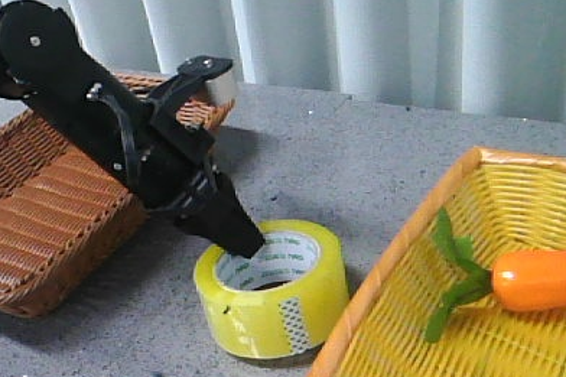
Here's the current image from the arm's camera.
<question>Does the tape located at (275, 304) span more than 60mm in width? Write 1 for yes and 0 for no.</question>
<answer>1</answer>
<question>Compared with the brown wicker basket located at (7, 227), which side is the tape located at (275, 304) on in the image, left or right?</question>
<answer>right</answer>
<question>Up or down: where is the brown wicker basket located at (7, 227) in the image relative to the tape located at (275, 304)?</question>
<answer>up</answer>
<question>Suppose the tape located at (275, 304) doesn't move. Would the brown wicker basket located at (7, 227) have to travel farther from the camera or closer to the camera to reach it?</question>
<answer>closer</answer>
